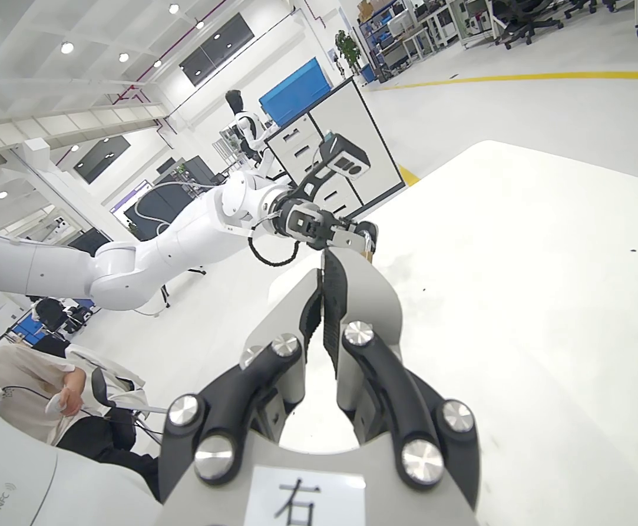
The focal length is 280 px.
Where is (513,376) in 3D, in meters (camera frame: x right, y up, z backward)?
(0.179, -0.104, -0.257)

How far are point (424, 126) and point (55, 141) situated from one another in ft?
17.976

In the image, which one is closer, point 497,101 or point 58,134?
point 497,101

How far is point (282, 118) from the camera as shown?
6.748ft

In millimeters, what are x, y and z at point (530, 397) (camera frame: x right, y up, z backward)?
(181, -115, -237)

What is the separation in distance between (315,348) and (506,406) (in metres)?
0.262

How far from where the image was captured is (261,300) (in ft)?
7.883

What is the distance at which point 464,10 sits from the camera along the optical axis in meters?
3.997

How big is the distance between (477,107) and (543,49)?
106.4 cm

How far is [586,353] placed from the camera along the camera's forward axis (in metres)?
0.236

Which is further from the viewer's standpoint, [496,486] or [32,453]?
[32,453]

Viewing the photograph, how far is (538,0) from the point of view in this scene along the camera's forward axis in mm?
3067

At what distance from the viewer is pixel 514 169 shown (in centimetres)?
47.1

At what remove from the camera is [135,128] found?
18.180 ft

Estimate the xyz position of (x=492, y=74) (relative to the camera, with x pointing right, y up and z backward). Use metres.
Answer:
(1.906, 2.064, -3.105)

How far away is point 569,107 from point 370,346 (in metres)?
2.627

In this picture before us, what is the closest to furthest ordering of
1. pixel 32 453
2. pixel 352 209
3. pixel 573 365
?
pixel 573 365 → pixel 32 453 → pixel 352 209

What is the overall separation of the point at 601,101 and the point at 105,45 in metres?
6.195

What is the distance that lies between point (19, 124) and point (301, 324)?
6102mm

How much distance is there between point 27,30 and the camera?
283.9cm

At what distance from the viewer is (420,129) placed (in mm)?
3108

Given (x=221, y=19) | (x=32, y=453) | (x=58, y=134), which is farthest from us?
(x=221, y=19)

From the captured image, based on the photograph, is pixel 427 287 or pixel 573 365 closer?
pixel 573 365
